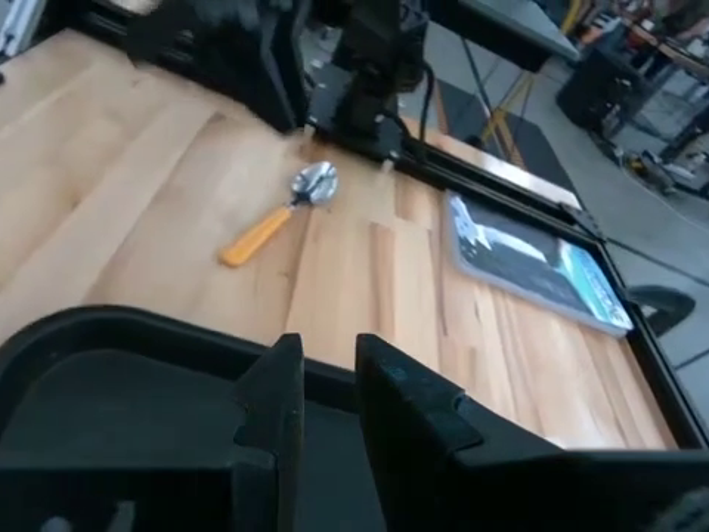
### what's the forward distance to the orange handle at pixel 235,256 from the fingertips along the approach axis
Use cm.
27.5 cm

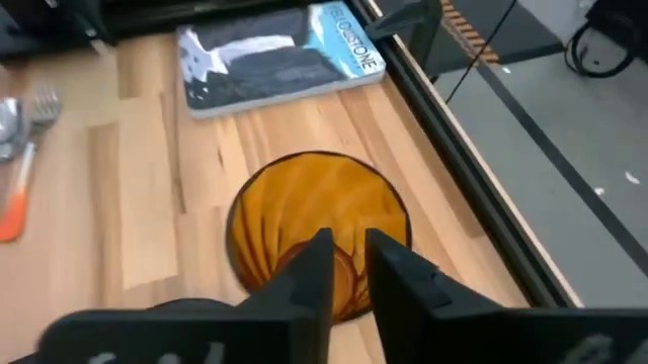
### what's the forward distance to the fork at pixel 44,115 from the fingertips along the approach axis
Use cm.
23.7 cm

